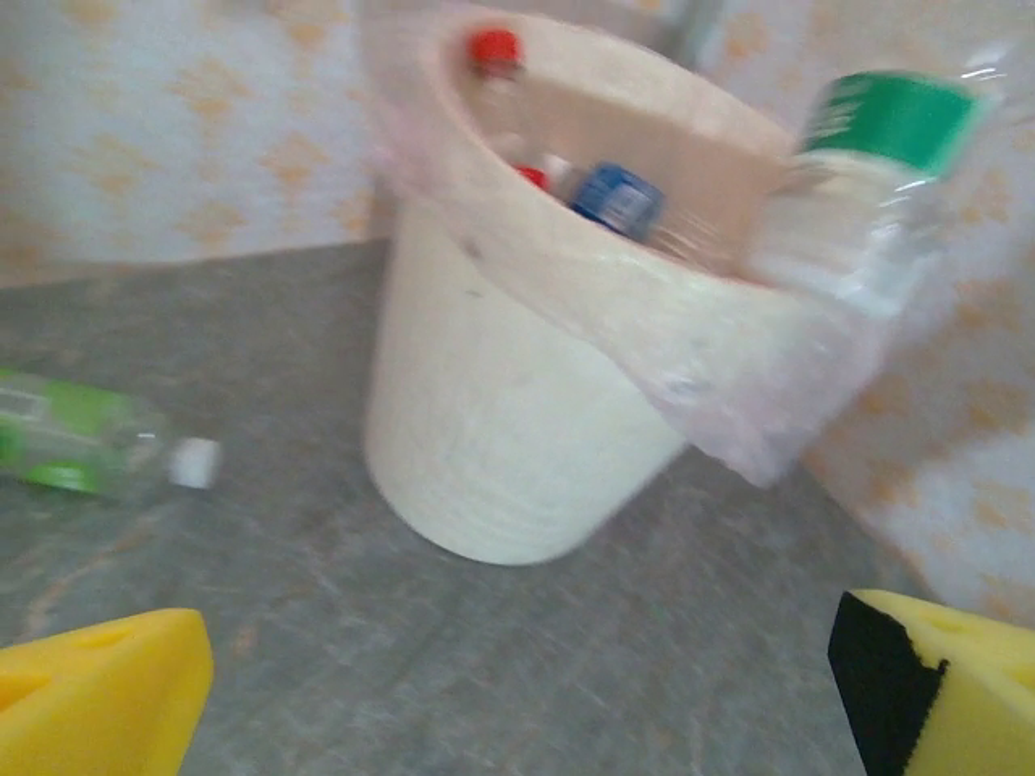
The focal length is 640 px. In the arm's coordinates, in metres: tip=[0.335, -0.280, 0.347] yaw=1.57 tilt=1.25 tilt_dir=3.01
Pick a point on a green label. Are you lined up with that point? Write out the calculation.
Green label: pixel (914, 120)
Spot straight below the gripper: below the image
Gap right in the image ≈ 0.147 m
Gap up in the image ≈ 0.204 m
Image right, in the arm's axes = (cos(yaw), sin(yaw)) = (cos(1.57), sin(1.57)) = (0.001, 1.000)
Image up, in the arm's axes = (-sin(yaw), cos(yaw)) = (-1.000, 0.001)
Move = gap right × image right + gap up × image up = 0.147 × (0.001, 1.000) + 0.204 × (-1.000, 0.001) = (-0.204, 0.147) m
New position = tip + move = (0.335, -0.280) + (-0.204, 0.147) = (0.131, -0.133) m
Distance to move = √((-0.204)² + 0.147²) = 0.251 m
Lined up (within 0.02 m)? 0.251 ≥ 0.02, so no
